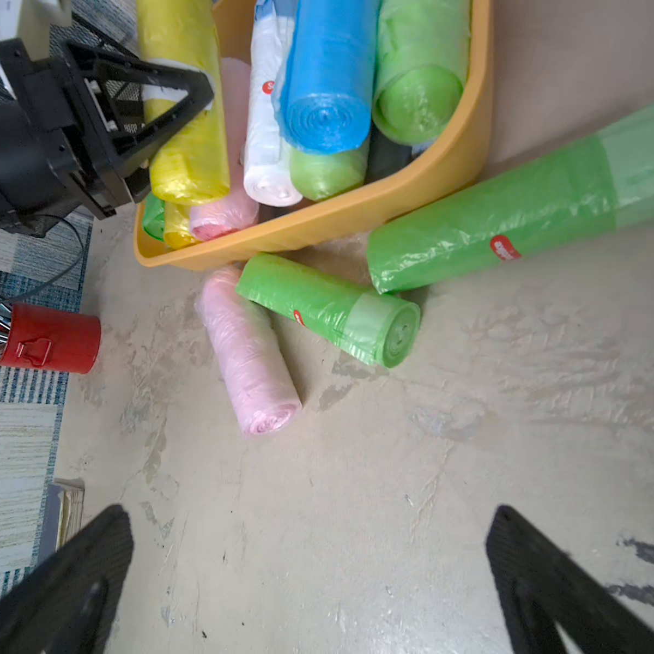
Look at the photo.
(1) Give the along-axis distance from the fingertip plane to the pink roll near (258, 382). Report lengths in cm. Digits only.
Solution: 17
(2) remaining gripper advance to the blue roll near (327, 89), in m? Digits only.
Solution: 0.14
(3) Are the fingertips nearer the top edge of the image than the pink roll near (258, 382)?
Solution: no
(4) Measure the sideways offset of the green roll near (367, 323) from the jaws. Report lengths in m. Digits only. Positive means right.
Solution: +0.04
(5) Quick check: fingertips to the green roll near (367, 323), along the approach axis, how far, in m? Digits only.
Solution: 0.14
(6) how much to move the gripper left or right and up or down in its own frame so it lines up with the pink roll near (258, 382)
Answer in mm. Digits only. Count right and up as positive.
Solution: (-40, -76)
